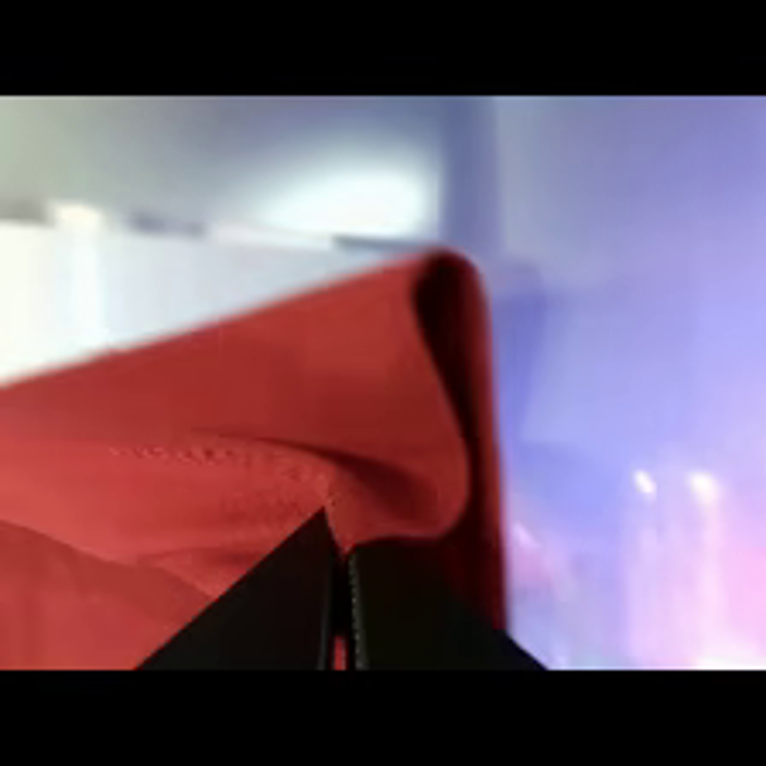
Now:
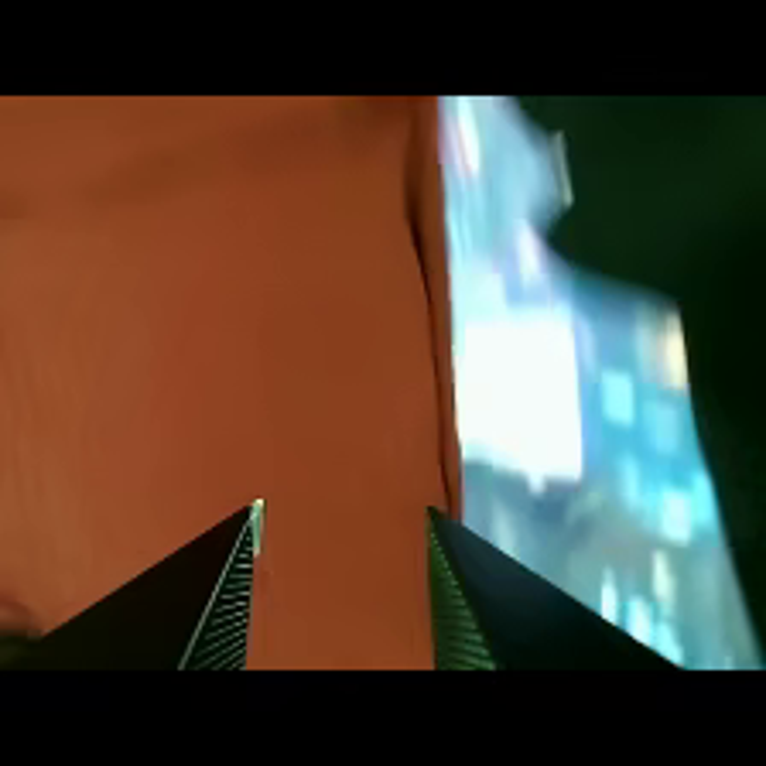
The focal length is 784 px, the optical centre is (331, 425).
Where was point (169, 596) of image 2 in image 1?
on the gripper
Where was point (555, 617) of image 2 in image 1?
on the gripper
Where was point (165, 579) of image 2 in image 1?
on the gripper
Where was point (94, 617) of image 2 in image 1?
on the gripper
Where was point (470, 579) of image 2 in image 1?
on the gripper
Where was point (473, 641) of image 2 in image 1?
on the gripper
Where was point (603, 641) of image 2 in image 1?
on the gripper
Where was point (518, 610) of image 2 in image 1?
on the gripper
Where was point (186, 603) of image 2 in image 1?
on the gripper
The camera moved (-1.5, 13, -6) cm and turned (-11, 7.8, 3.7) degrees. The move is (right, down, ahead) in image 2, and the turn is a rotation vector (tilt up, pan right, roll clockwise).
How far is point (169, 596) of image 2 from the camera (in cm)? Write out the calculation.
In image 1: it moves with the camera, so can't triangulate
Depth by eye: about 14.7 cm
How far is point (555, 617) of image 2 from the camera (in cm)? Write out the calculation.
In image 1: it moves with the camera, so can't triangulate
Depth by eye: about 13.8 cm
